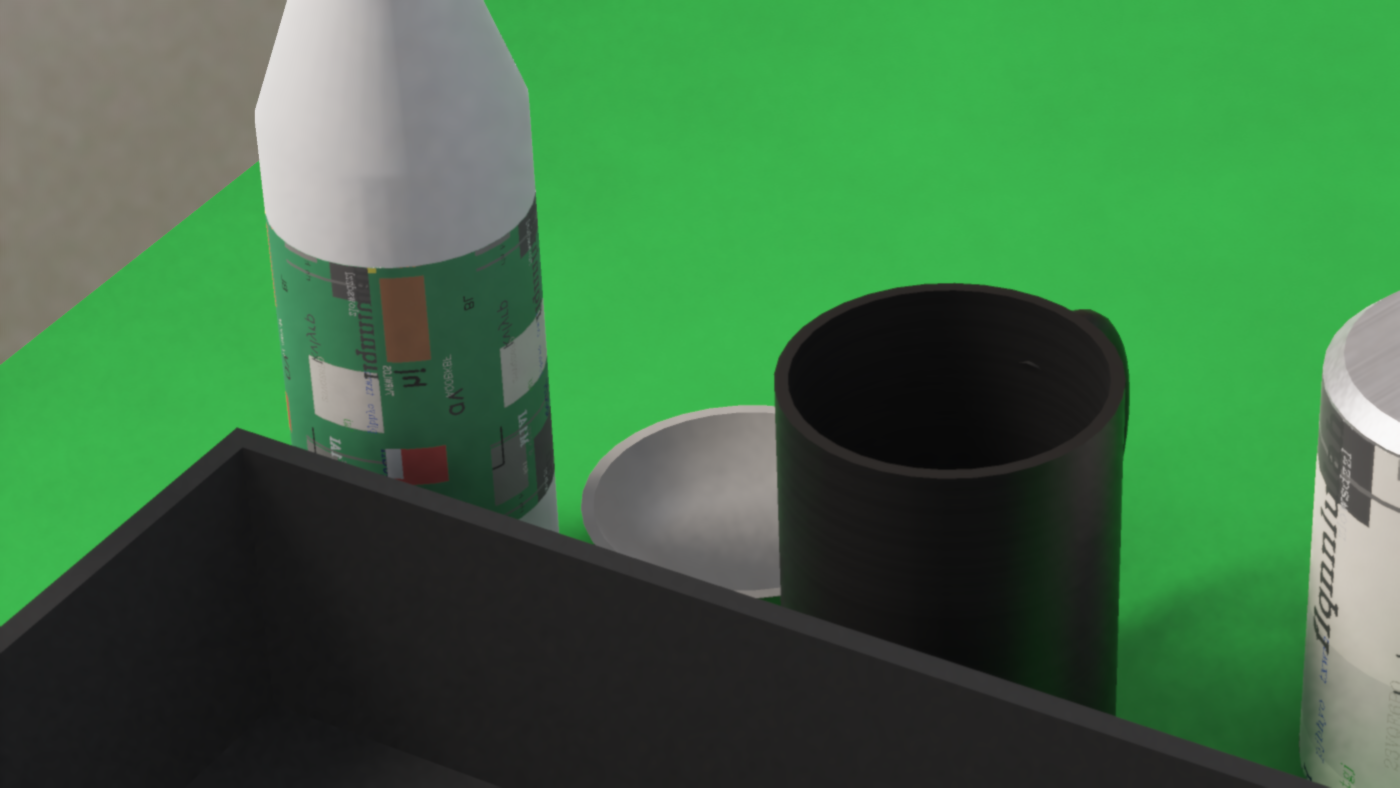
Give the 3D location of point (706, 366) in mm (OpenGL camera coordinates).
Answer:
(2, 7, -1022)

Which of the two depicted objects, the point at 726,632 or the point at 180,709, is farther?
the point at 180,709

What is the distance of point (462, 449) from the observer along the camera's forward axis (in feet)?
2.888

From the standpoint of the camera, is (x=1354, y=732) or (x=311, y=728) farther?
(x=311, y=728)

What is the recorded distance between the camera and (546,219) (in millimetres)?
1086

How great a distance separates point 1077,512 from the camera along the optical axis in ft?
2.686

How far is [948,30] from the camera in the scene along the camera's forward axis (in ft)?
3.825

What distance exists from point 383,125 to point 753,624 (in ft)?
0.434

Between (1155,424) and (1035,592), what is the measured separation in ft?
0.589

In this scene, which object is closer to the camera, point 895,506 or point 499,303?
point 895,506

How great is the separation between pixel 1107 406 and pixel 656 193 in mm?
296

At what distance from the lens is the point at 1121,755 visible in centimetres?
77.5

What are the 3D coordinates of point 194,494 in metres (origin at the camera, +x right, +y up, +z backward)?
(-0.110, -0.022, -0.855)

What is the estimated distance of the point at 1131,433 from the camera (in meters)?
0.990

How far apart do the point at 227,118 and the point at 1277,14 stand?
1.524ft

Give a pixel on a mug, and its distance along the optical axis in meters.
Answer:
[965, 535], 0.810 meters

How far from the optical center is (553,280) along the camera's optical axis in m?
1.059

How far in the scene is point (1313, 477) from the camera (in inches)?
38.25
